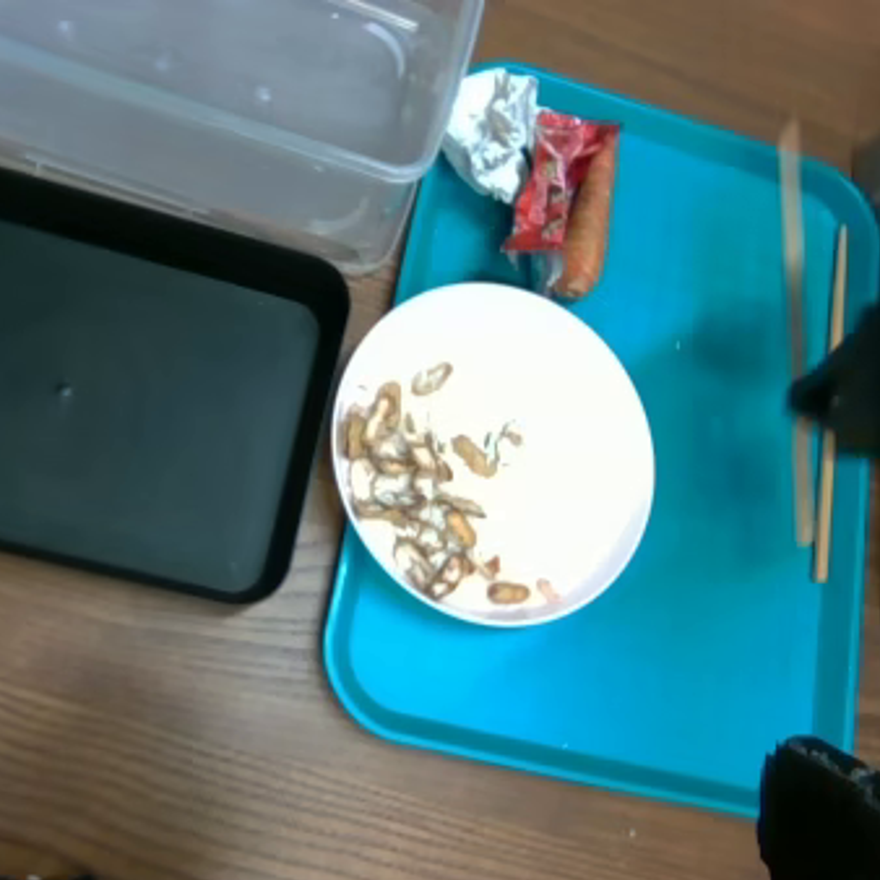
to line up with the black tray at pixel x=32, y=365, should the gripper go left or right?
left
For a robot that picked up the black tray at pixel x=32, y=365, which way would it carry it to reach the white bowl at pixel x=535, y=378, left or right in the frame?
right
Suppose the gripper extends 30 cm forward. Do the fingertips end up beyond the point level with the white bowl at pixel x=535, y=378?
Nope
